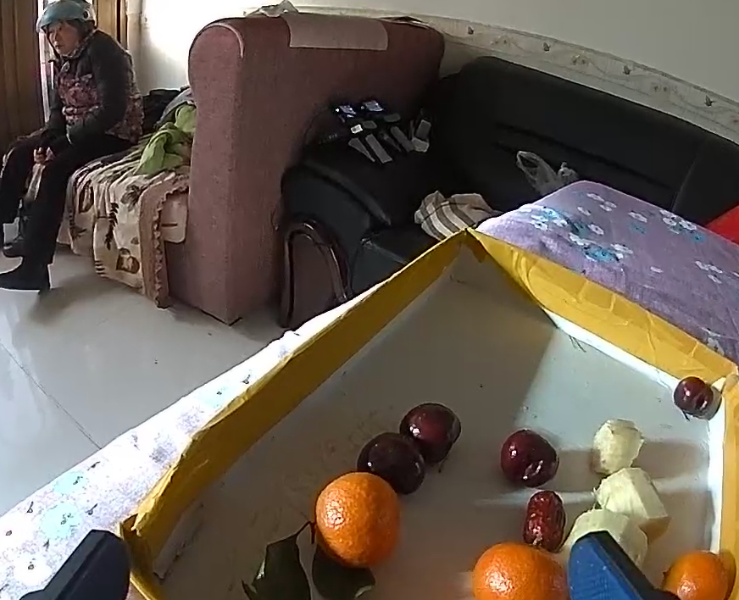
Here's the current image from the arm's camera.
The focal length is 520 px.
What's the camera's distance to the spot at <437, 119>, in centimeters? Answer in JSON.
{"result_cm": 165.3}
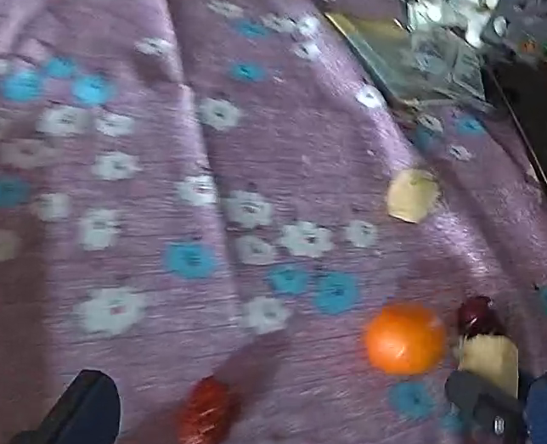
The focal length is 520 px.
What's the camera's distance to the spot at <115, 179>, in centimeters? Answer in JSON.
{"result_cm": 24.6}
